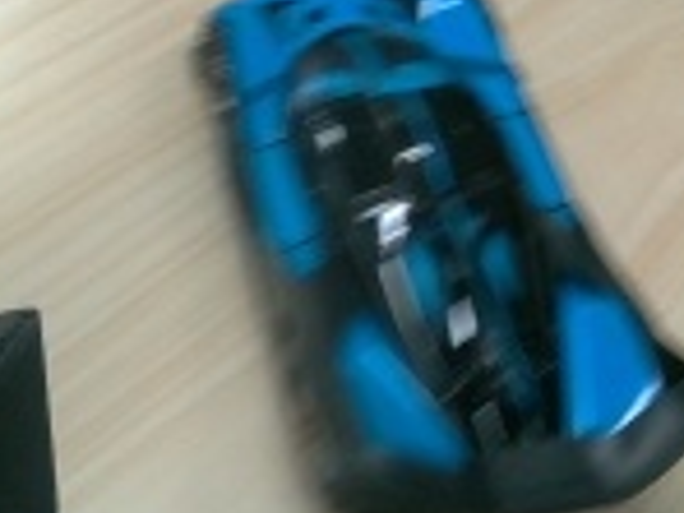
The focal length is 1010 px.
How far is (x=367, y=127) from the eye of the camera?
19.6 cm

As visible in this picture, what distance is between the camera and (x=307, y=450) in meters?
0.188

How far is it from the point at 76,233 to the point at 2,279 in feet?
0.060

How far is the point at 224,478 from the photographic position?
0.183m

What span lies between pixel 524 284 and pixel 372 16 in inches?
3.01

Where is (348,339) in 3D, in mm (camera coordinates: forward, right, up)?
(170, 1, -14)

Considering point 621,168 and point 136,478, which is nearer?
point 136,478

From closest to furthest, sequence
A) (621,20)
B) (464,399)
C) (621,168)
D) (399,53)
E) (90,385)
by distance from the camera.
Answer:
(464,399)
(90,385)
(399,53)
(621,168)
(621,20)

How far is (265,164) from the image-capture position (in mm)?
197

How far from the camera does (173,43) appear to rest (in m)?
0.251

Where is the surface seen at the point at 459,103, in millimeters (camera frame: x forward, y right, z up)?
(205, 24, 31)

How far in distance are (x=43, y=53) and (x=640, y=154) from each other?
14.6 cm

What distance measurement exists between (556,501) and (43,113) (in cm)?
14.6

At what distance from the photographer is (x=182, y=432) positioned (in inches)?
7.40

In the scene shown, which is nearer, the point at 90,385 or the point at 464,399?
the point at 464,399

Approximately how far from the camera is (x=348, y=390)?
16.4cm

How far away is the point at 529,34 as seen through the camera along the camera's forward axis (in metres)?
0.264

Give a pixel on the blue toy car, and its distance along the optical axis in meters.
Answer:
[427,242], 0.181 meters
